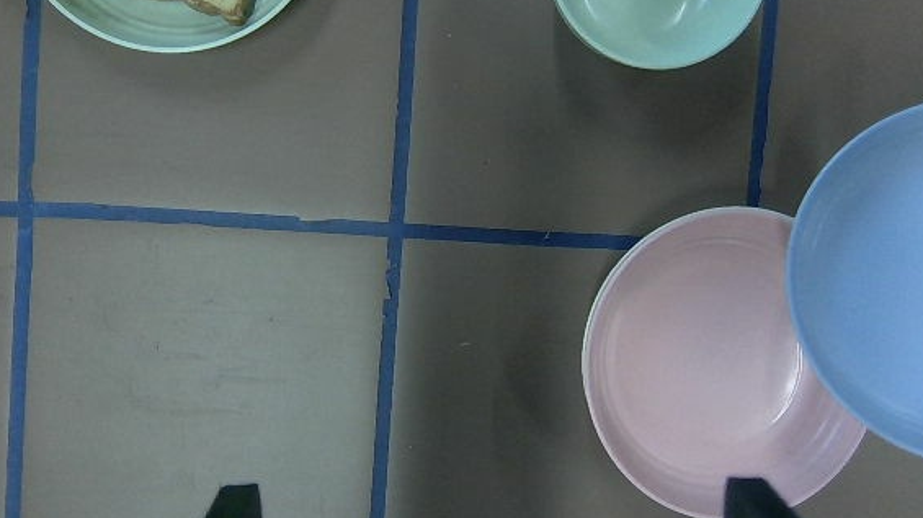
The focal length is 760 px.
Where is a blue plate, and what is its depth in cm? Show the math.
Position in the image: (869, 236)
Edge pixels: (866, 131), (866, 425)
Size in pixels = 425 - 131 = 294 px
True size ≈ 17.0 cm
Depth = focal length × true size / size in pixels = 760 × 17.0 / 294 = 43.9 cm
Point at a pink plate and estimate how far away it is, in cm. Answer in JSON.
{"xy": [703, 391], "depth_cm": 51.7}
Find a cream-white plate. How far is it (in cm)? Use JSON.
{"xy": [139, 23], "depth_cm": 48.4}
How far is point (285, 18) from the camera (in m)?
0.499
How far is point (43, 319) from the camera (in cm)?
49.9
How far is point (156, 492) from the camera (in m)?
0.508
